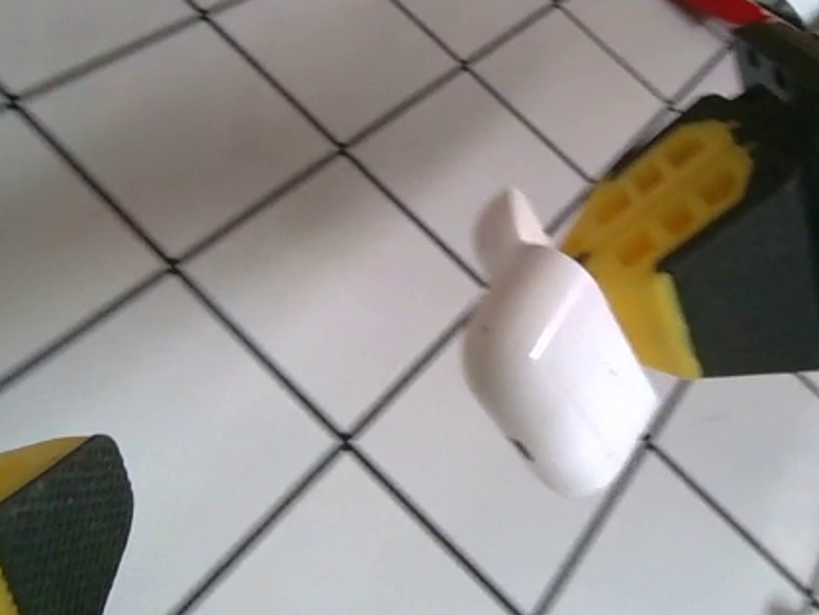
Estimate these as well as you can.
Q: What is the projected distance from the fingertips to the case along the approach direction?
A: 5.0 cm
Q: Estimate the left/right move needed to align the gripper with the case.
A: Right by 1.1 cm
